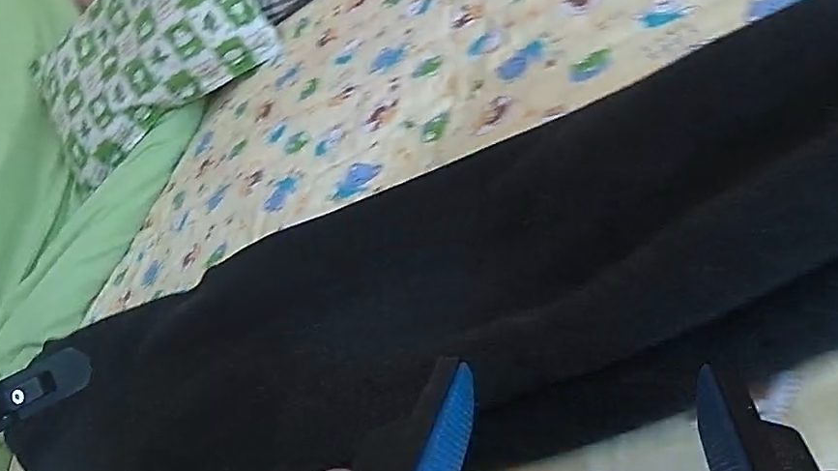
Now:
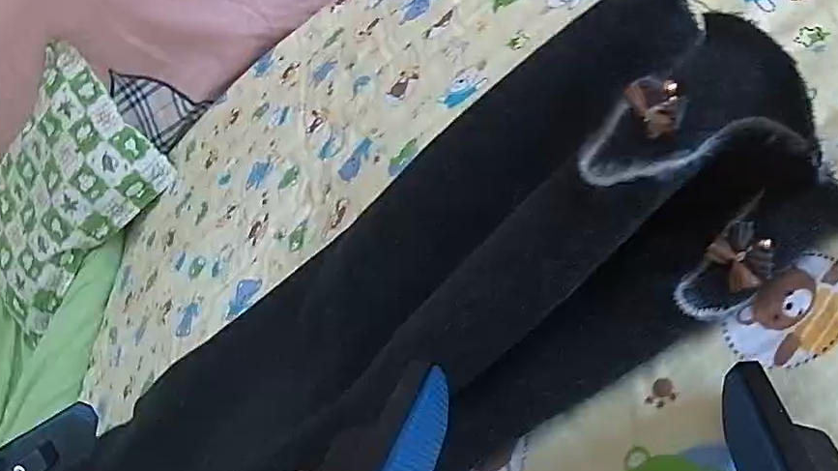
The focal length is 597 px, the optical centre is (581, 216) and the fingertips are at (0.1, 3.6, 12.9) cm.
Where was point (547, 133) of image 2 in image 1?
out of view
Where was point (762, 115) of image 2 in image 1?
out of view
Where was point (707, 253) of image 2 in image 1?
out of view
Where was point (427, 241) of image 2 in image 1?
[695, 138]
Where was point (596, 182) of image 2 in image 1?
out of view
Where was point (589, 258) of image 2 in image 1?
out of view
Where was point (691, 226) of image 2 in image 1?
out of view
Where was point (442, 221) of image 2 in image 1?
[718, 121]
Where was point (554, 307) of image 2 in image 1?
out of view
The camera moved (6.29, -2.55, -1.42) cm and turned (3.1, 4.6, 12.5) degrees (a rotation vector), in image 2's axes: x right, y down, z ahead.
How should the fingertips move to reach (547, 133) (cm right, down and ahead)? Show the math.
In image 1: out of view, so can't triangulate
Estimated depth ≈ 17.2 cm
Right of the camera = (x − centre x) × depth / focal length = (547 − 581) × 17.2 / 597 = -1.0 cm
Down from the camera = (y − centre y) × depth / focal length = (133 − 216) × 17.2 / 597 = -2.4 cm
From the fingertips = (right, down, depth) − fingertips = (-1.0, -2.4, 17.2) − (0.1, 3.6, 12.9) = (-1.1, -6.0, 4.3) cm
Between the fingers? no
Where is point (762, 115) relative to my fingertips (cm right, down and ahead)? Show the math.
In image 1: out of view, so can't triangulate
Estimated depth ≈ 13.3 cm
Right of the camera ≈ 4.2 cm
Down from the camera ≈ -2.3 cm
From the fingertips = (right, down, depth) − fingertips = (4.2, -2.3, 13.3) − (0.1, 3.6, 12.9) = (4.1, -5.9, 0.4) cm
Between the fingers? no
